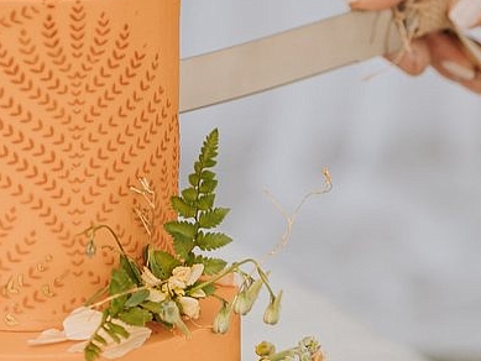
Along the camera's viewing axis, the cake knife is 100.3 cm out.
The estimated depth of the orange cake seen at column 24, row 214 from the camera is 84.5 cm.
The estimated depth of the cake top tier seen at column 41, row 113 from the camera is 83.3 cm.
